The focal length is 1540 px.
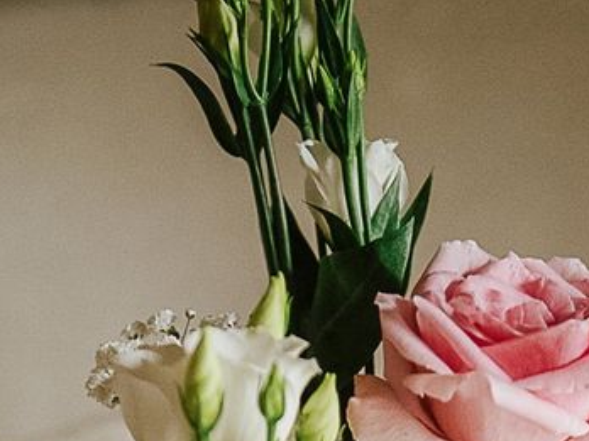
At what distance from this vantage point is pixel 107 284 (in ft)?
5.52

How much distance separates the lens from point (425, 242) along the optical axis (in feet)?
5.66

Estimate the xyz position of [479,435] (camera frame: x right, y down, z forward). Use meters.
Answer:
(0.06, 0.07, 0.51)

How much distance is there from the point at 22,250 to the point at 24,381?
15 centimetres

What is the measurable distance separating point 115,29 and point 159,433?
1.23 meters

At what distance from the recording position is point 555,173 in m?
1.74

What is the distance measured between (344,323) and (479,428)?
8cm

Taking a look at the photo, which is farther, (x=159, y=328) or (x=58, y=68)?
(x=58, y=68)

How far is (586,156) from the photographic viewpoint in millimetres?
1742

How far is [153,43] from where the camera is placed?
5.46ft

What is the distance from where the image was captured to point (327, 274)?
22.4 inches

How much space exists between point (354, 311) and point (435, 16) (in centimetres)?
117

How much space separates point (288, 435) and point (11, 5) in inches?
47.8

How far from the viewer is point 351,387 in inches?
23.2

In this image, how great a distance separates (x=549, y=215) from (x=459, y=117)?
0.15 m

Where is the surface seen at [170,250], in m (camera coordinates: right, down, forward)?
(-0.14, 0.03, 1.69)

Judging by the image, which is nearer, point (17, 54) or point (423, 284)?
point (423, 284)

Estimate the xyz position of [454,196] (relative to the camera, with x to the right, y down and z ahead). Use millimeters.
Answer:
(179, -26, 1721)

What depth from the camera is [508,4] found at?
1710 millimetres

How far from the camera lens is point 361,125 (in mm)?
586

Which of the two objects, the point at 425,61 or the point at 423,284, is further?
the point at 425,61
